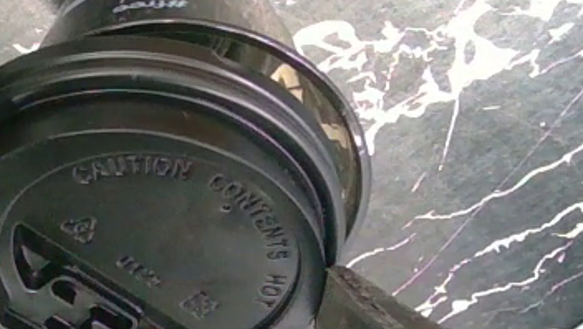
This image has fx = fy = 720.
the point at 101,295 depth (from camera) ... 0.134 m.
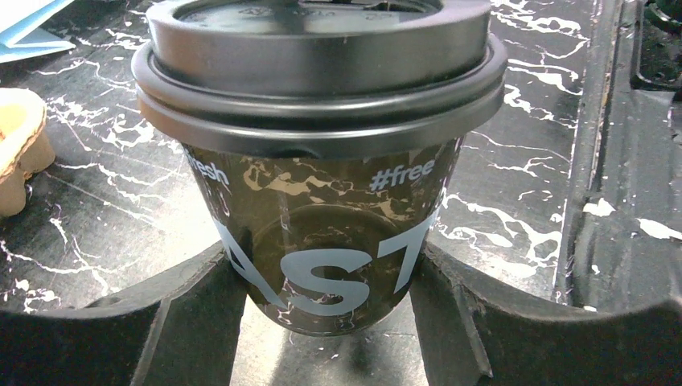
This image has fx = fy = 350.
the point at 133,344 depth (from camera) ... 0.059 m.
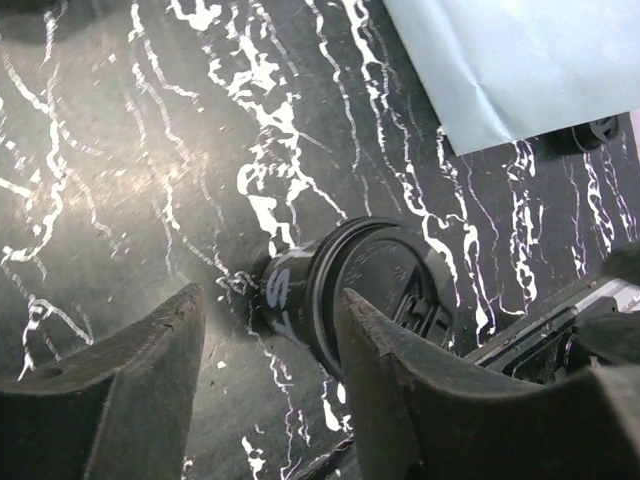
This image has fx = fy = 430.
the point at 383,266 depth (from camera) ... 0.218 m.
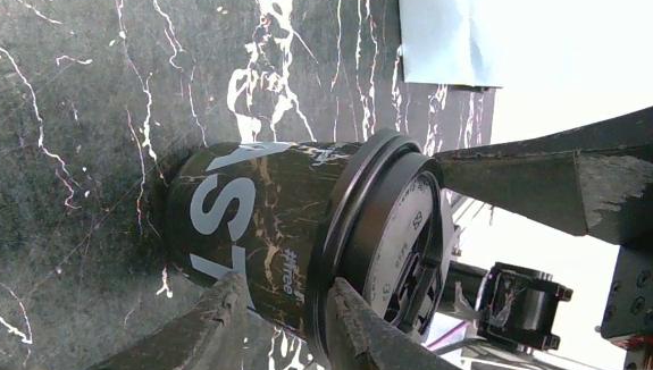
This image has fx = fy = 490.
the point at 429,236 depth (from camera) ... 0.199 m.
